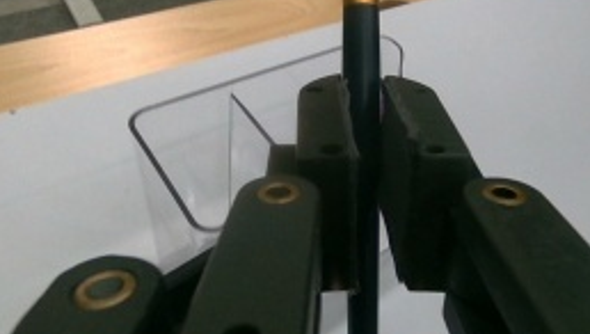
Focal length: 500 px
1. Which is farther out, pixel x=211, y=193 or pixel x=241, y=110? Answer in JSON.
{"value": "pixel x=211, y=193"}
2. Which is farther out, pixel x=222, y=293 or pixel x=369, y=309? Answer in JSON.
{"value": "pixel x=369, y=309"}
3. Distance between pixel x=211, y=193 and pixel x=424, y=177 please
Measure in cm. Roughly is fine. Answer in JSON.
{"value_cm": 18}
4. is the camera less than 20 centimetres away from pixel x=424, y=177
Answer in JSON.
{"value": true}
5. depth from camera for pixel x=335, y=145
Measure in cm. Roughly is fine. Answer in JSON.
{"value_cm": 9}
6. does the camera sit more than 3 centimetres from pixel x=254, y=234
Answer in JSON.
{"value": true}
